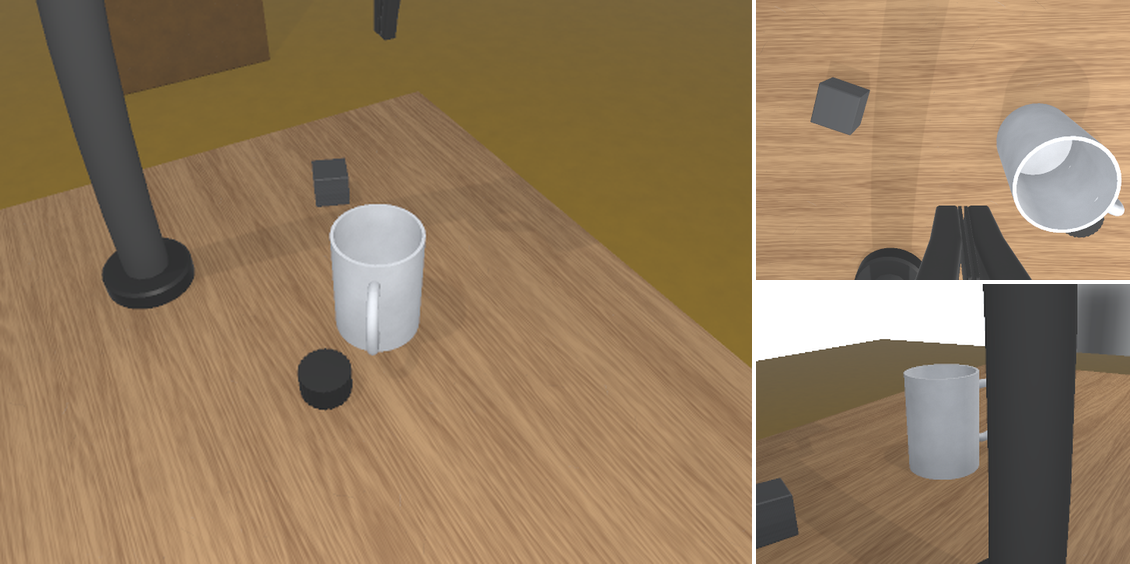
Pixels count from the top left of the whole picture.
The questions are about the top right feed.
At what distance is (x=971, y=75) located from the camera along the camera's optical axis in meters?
0.353

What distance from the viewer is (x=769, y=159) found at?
15.36 inches

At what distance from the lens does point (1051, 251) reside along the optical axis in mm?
416

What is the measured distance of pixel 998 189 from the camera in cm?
39.3

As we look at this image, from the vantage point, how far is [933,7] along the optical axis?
1.094 feet

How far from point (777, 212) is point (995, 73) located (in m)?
0.299

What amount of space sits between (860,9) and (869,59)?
4.8 cm

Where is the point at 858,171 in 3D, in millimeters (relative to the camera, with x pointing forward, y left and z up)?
(391, 96, -36)

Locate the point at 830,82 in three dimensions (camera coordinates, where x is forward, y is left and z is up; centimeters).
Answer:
(33.5, 10.9, 5.6)

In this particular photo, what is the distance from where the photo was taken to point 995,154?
379mm

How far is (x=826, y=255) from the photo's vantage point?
42.9 centimetres

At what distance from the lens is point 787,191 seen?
1.321 feet

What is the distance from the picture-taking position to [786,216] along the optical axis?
1.356 feet

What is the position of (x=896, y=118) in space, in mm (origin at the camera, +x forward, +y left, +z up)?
(370, 50, 23)
